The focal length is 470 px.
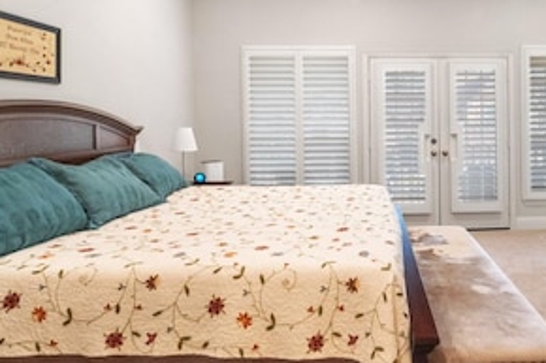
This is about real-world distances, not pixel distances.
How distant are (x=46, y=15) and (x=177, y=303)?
2.18 meters

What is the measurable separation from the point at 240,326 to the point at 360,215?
100cm

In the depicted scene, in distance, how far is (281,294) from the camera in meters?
1.74

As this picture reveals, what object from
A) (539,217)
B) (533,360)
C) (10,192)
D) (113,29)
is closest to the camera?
(533,360)

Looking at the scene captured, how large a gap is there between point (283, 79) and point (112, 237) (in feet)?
10.4

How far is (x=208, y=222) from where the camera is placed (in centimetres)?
263

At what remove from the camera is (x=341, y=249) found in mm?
1907

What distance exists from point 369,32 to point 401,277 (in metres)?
3.78

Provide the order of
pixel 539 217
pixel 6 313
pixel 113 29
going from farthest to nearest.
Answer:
pixel 539 217 → pixel 113 29 → pixel 6 313

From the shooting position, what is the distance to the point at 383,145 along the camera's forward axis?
4991mm

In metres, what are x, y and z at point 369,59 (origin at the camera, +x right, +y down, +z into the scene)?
(1.08, -1.35, 4.92)

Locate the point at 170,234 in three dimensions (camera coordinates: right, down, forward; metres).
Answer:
(-0.43, 0.22, 2.40)

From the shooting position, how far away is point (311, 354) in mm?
1721

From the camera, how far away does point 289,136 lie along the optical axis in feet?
17.0

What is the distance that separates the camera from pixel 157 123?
14.9ft

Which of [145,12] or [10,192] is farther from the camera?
[145,12]

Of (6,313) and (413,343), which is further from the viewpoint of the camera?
(6,313)

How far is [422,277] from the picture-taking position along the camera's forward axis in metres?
2.28

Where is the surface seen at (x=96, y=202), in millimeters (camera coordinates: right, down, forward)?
(-839, 78, 2727)

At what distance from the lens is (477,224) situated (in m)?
4.92

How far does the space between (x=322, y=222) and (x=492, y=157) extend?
3.23m

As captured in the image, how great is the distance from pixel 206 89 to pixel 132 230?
3045 millimetres

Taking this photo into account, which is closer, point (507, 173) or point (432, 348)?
point (432, 348)
